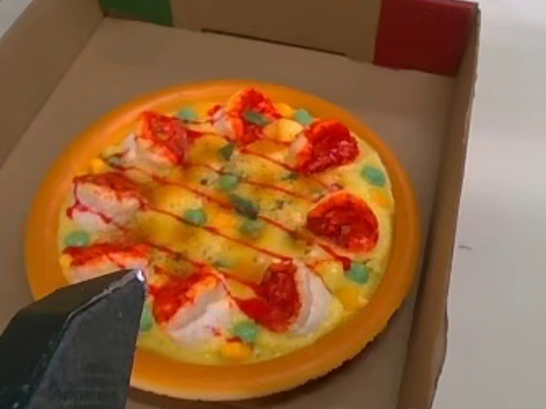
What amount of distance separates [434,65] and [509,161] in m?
0.069

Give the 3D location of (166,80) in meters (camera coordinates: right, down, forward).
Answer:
(-0.057, -0.066, 0.353)

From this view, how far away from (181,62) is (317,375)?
0.199 meters

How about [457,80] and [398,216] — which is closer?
[398,216]

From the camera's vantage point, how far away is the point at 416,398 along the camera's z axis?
0.212 metres

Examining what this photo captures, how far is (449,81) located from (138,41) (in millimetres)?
175

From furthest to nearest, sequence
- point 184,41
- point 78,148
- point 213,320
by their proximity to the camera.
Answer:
point 184,41, point 78,148, point 213,320

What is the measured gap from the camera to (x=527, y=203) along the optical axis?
0.995ft

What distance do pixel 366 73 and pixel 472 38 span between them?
2.39 inches

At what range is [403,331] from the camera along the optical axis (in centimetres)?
26.1

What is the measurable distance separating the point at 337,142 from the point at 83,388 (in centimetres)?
23.5

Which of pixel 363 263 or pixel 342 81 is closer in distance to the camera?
pixel 363 263

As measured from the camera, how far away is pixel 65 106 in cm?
34.3

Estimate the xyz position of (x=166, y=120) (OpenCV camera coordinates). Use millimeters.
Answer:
(-50, -39, 311)

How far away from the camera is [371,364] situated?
253 millimetres

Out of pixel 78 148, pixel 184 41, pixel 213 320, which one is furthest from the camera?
pixel 184 41

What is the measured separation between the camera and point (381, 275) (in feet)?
0.870

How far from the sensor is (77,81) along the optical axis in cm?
35.4

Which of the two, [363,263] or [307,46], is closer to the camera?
[363,263]

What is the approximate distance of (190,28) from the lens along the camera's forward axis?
37.7 cm

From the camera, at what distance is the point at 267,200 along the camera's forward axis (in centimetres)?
28.8

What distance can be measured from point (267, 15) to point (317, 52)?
0.114 ft

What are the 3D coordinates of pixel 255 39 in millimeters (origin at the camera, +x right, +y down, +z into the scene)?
(-9, -94, 373)
